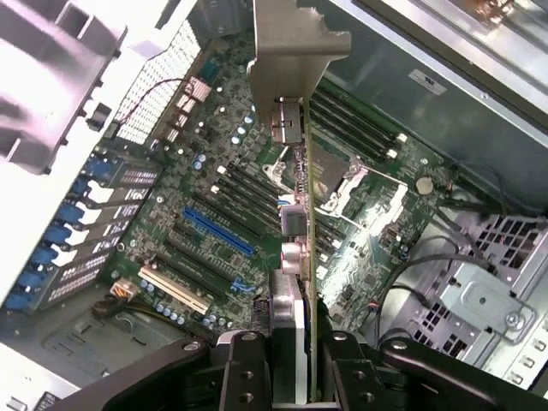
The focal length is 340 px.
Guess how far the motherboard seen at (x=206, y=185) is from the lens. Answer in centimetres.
It's 37.8 centimeters away.
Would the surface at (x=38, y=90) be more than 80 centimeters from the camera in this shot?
No.
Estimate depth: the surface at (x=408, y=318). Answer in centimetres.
Depth: 40.4 centimeters.
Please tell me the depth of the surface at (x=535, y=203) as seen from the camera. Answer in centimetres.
About 35.3 centimeters.
